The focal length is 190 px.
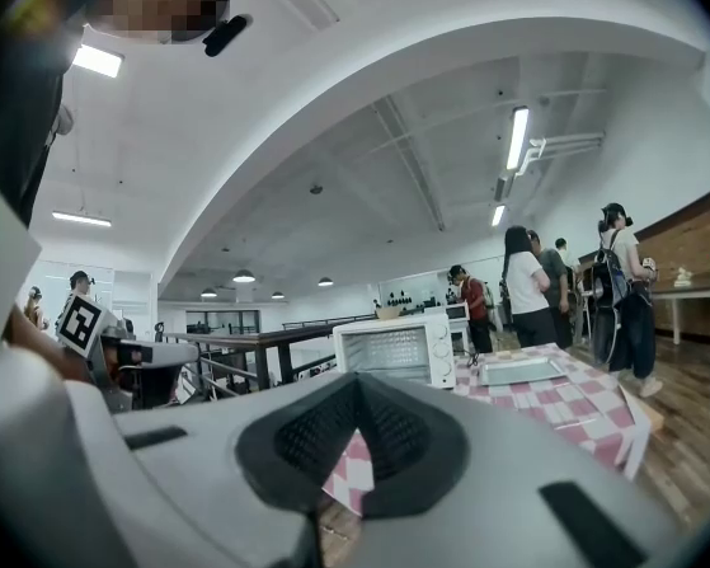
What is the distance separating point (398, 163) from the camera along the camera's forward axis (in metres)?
2.961

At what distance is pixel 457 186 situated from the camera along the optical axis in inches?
141.08

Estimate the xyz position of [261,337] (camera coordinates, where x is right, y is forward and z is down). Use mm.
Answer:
(-475, 903, 269)

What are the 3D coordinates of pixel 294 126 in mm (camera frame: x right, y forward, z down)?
(-368, 924, -930)

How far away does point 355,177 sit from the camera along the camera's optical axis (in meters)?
3.261

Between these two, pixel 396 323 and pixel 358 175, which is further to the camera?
pixel 358 175

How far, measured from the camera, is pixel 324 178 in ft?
10.459

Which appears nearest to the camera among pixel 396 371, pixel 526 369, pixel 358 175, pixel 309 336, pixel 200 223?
pixel 526 369

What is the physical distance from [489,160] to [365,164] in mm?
2348

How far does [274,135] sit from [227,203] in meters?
0.892

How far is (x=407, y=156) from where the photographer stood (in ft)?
9.054

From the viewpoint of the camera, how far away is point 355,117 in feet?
6.782

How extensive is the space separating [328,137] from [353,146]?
425mm

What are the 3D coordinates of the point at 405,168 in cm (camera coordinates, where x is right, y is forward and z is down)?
(90.7, 309.4, -209.7)

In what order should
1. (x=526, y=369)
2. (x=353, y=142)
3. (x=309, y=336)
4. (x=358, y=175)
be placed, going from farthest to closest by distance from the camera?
(x=358, y=175) > (x=353, y=142) > (x=309, y=336) > (x=526, y=369)

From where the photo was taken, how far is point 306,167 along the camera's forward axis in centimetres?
285.1

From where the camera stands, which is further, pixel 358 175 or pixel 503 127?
pixel 358 175

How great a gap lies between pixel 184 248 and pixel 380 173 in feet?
11.036

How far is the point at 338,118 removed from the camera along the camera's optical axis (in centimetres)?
91.2

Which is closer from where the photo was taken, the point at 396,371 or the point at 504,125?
the point at 396,371

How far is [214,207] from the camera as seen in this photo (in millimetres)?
1523

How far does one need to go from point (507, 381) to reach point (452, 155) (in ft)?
11.688

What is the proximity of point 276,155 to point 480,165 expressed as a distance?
12.154ft
